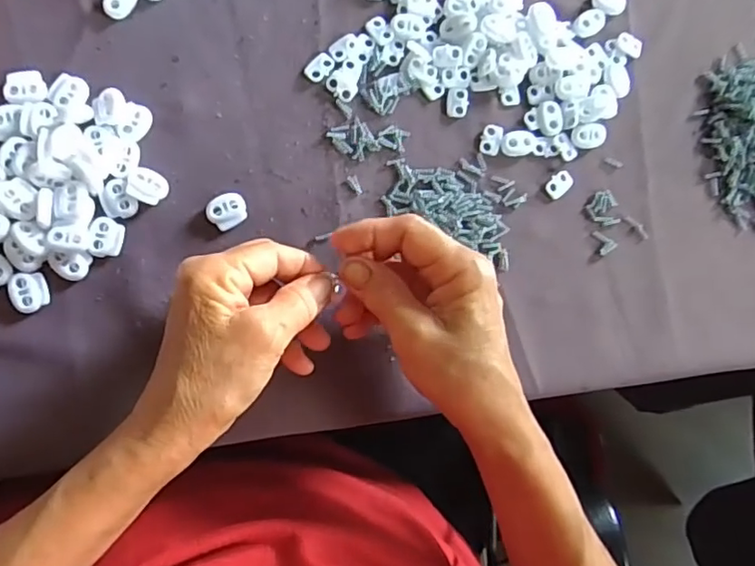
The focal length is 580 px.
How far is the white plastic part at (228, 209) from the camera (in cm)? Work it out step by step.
Edge pixels: (208, 221), (245, 200)
True span ≈ 2.4 cm
Span in pixels = √((245 − 208)² + (221 − 200)²) = 43 px
Distance from the camera = focal length × true span / span in pixels = 580 × 2.4 / 43 = 32.4 cm
